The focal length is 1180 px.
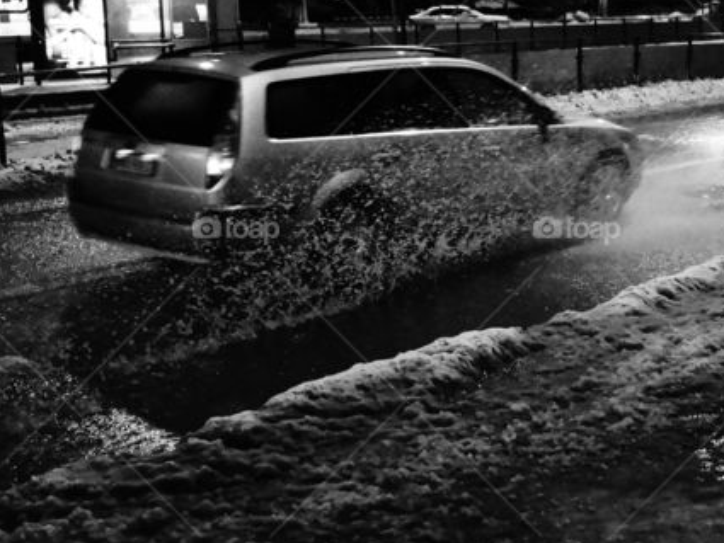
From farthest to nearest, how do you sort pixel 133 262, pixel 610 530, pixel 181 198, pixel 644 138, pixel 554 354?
1. pixel 644 138
2. pixel 133 262
3. pixel 181 198
4. pixel 554 354
5. pixel 610 530

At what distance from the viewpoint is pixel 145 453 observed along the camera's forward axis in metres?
5.83

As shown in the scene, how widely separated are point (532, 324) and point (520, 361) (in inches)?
45.4

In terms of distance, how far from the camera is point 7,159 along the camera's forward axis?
53.9 ft

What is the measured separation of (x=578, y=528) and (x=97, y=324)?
4481mm

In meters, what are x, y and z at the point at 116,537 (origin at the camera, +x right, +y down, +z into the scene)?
(-0.97, 1.07, 4.96)

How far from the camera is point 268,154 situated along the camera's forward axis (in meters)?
8.32

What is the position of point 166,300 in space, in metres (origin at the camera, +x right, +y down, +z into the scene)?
(-1.40, 0.21, 8.87)

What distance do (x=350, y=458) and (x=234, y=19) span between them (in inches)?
1320

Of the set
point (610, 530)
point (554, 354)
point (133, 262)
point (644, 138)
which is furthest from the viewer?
point (644, 138)

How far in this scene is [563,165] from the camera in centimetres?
1028

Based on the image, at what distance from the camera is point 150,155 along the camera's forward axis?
340 inches

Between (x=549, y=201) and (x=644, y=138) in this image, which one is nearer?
(x=549, y=201)

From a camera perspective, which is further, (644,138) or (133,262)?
(644,138)

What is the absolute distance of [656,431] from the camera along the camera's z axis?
19.1ft

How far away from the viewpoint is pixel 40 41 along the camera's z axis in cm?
2765

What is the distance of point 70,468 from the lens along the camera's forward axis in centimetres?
566

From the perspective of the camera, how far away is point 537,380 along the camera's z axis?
656 cm

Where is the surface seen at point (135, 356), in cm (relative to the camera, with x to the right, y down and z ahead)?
(-139, 53, 764)

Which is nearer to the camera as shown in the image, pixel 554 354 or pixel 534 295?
pixel 554 354

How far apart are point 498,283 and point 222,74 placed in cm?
256

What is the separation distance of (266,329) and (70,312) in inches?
60.8

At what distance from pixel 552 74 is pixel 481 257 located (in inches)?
597
